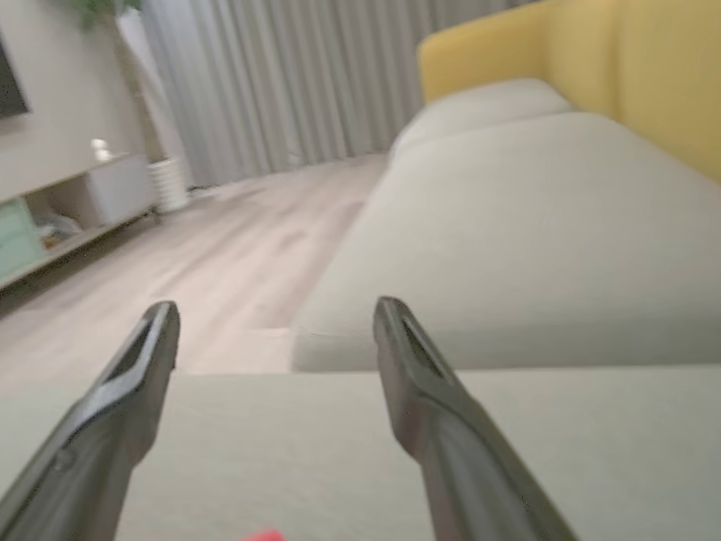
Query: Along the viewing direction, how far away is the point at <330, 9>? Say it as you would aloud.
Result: Three hundred forty-one centimetres.
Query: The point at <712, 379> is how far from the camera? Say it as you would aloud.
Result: Thirty-four centimetres.
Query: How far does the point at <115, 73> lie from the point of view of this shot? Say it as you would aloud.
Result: Three hundred twenty-one centimetres.
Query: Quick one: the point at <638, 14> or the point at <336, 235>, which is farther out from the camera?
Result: The point at <336, 235>.
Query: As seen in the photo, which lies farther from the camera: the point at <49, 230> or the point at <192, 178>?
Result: The point at <192, 178>.
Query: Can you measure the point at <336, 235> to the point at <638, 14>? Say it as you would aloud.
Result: One hundred seventeen centimetres.
